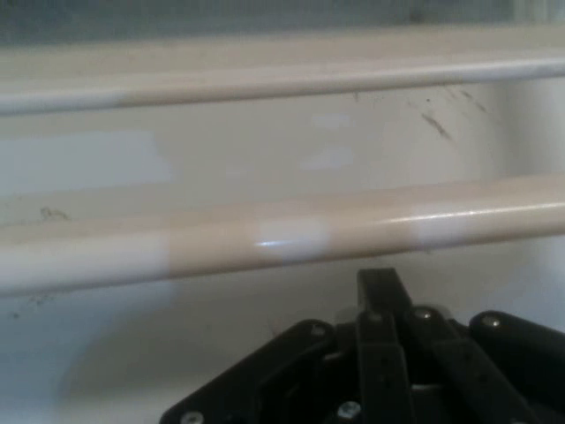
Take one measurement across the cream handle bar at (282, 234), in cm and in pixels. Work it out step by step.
Real size ≈ 1.8 cm
Edges: (279, 201), (285, 262)
Apparent size = √((285 - 279)² + (262 - 201)²) = 61 px
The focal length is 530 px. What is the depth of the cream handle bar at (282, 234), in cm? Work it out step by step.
Depth = focal length × real size / apparent size = 530 × 1.8 / 61 = 15.6 cm
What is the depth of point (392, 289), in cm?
15.4
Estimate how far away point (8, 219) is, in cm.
28.1
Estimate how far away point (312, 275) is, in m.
0.277
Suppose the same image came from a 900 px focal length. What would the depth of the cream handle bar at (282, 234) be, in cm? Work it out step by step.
Depth = focal length × real size / apparent size = 900 × 1.8 / 61 = 26.6 cm
